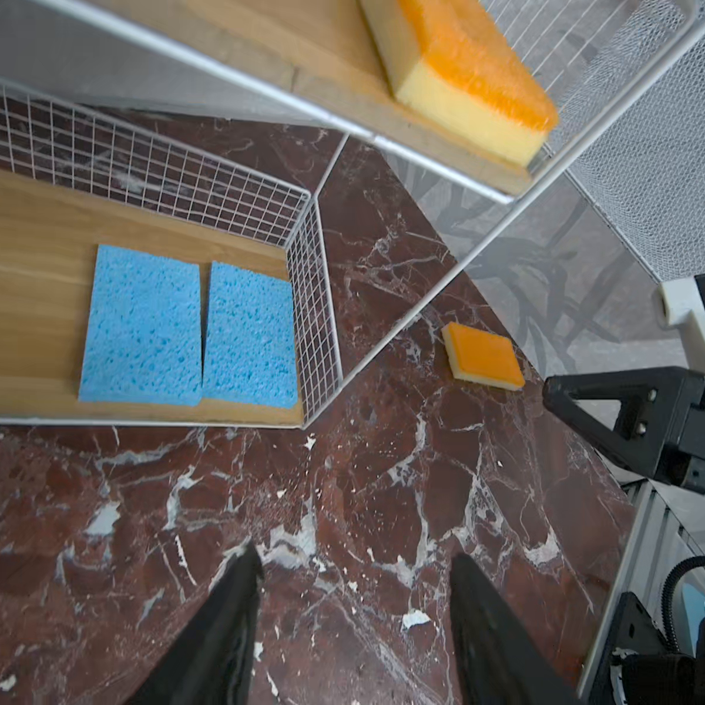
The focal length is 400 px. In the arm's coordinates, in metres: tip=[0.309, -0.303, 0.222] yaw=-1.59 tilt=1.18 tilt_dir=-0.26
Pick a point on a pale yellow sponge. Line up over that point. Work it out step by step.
Pale yellow sponge: at (459, 77)
Spot straight below the gripper: (173, 638)
Offset right in the image ~ 0.011 m
Offset up in the image ~ 0.144 m
Image right, in the arm's axes = (cos(yaw), sin(yaw)) = (cos(-1.59), sin(-1.59)) = (-0.019, -1.000)
Image up, in the arm's axes = (-sin(yaw), cos(yaw)) = (1.000, -0.019)
Move = offset right * image right + offset up * image up = 0.011 * (-0.019, -1.000) + 0.144 * (1.000, -0.019) = (0.144, -0.014) m
Target = tip + move = (0.309, -0.303) + (0.144, -0.014) = (0.453, -0.317) m
Distance to move = sqrt(0.144**2 + (-0.014)**2) = 0.145 m
Lined up to begin with (within 0.02 m)? 0.145 >= 0.02, so no
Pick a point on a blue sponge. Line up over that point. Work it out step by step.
Blue sponge: at (142, 363)
Spot straight below the gripper: (173, 638)
Offset right in the image ~ -0.065 m
Offset up in the image ~ 0.149 m
Image right, in the arm's axes = (cos(yaw), sin(yaw)) = (cos(-1.59), sin(-1.59)) = (-0.019, -1.000)
Image up, in the arm's axes = (-sin(yaw), cos(yaw)) = (1.000, -0.019)
Move = offset right * image right + offset up * image up = -0.065 * (-0.019, -1.000) + 0.149 * (1.000, -0.019) = (0.150, 0.062) m
Target = tip + move = (0.309, -0.303) + (0.150, 0.062) = (0.459, -0.241) m
Distance to move = sqrt(0.150**2 + 0.062**2) = 0.162 m
Lined up to begin with (within 0.02 m)? 0.162 >= 0.02, so no
